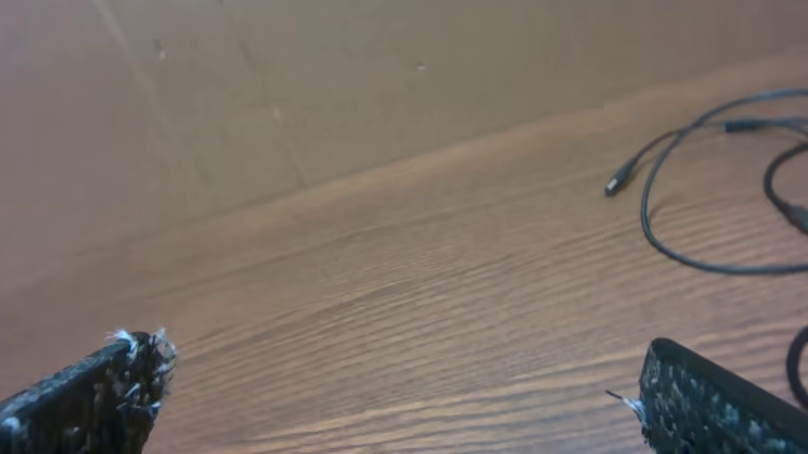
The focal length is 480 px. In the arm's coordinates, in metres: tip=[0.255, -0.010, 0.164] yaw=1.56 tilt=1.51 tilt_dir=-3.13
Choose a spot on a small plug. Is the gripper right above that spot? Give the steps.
Small plug: pixel (805, 221)
Spot straight below the gripper: below the picture
Error right in the picture: about 0.224 m
Error up in the picture: about 0.205 m
Picture right, in the arm's axes = (cos(yaw), sin(yaw)) = (cos(1.56), sin(1.56)) = (0.011, 1.000)
Picture up, in the arm's axes = (-sin(yaw), cos(yaw)) = (-1.000, 0.011)
Move = error right * picture right + error up * picture up = 0.224 * (0.011, 1.000) + 0.205 * (-1.000, 0.011) = (-0.203, 0.226) m
New position = tip + move = (0.255, -0.010) + (-0.203, 0.226) = (0.052, 0.216) m
Distance to move = sqrt((-0.203)^2 + 0.226^2) = 0.304 m
Lined up (within 0.02 m)? 0.304 >= 0.02, so no
